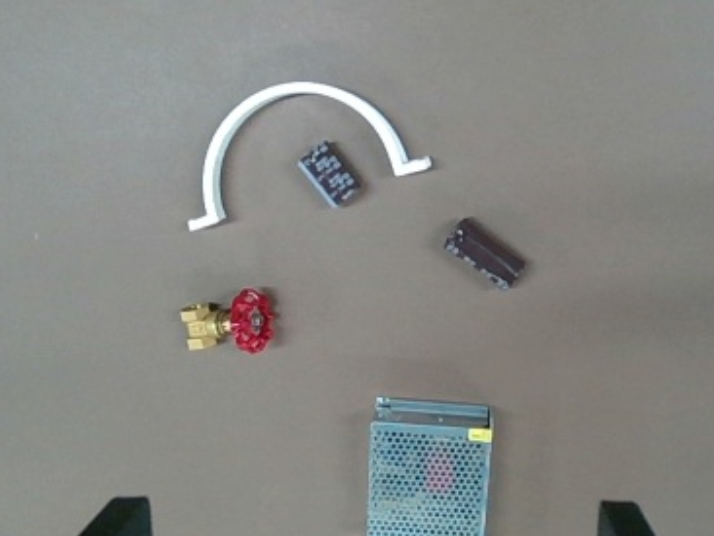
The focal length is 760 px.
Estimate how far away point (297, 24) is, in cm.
59.5
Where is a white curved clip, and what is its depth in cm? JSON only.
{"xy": [404, 166], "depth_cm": 58.7}
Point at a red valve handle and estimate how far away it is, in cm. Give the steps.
Position in the image: (252, 316)
Opposite edges: (253, 289), (253, 353)
Size in the image = 353 - 289 = 64 px
Physical size ≈ 5.2 cm
Distance = focal length · physical size / size in the image = 760 · 5.2 / 64 = 61.8 cm
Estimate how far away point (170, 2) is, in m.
0.60
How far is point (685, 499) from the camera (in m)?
0.65
